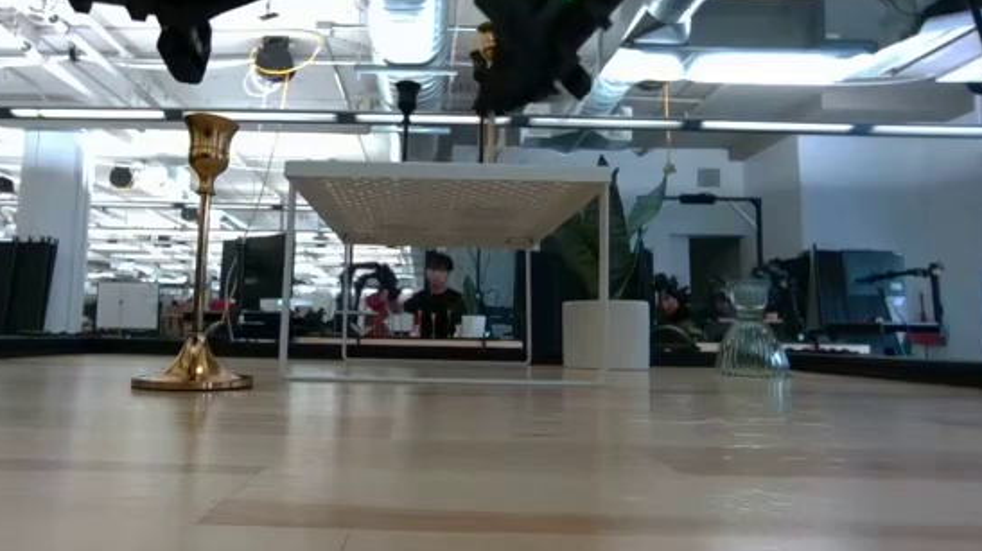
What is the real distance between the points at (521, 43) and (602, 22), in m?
0.10
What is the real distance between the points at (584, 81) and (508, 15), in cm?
15.8
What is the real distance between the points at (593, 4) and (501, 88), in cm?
10.6
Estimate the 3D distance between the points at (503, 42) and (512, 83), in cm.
3.8
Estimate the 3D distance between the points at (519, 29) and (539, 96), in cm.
11.7
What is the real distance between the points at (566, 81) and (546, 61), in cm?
6.7
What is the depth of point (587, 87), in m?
0.62
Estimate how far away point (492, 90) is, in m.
0.57
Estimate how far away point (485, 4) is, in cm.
49.8
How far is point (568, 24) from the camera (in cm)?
53.3
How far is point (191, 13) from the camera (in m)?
0.49
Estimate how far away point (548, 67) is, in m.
0.59
